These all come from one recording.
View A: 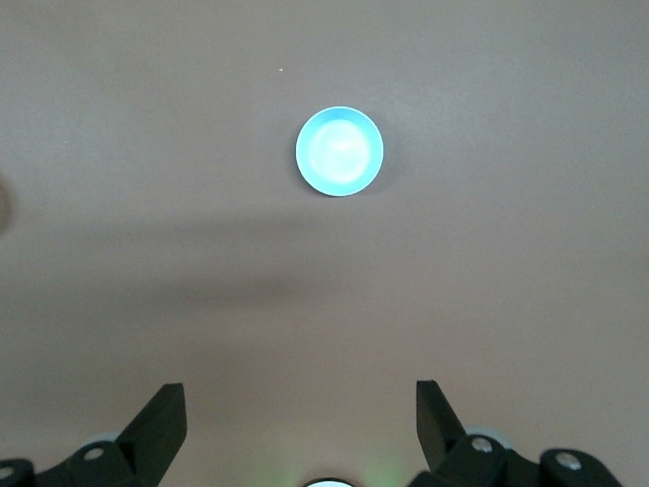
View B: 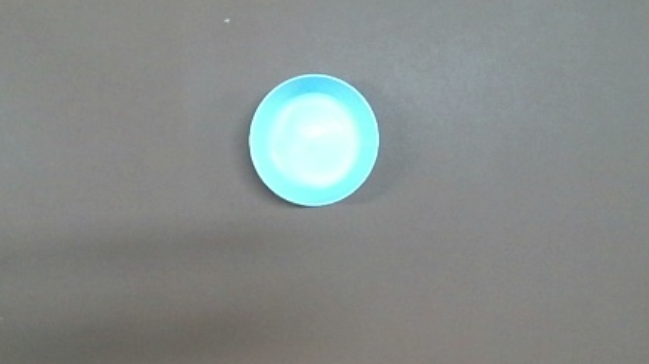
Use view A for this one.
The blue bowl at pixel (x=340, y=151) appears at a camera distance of 571 millimetres.
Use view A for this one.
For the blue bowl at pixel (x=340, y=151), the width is 125 millimetres.
